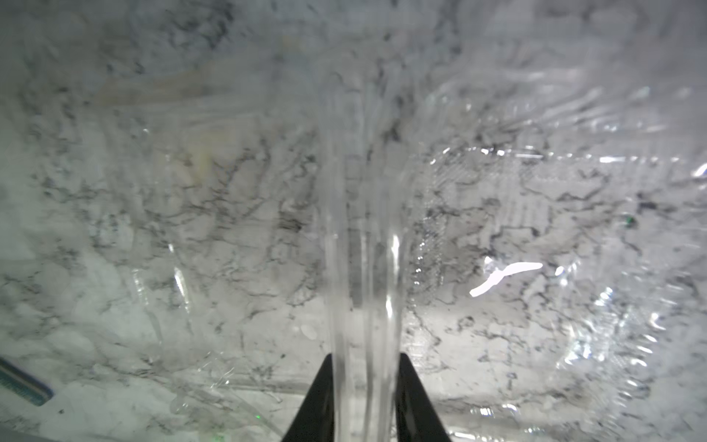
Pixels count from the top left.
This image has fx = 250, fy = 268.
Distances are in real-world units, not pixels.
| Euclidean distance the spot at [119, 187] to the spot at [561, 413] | 24 cm |
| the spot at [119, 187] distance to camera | 13 cm |
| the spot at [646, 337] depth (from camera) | 10 cm |
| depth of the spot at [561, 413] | 12 cm |
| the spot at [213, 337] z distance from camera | 15 cm |
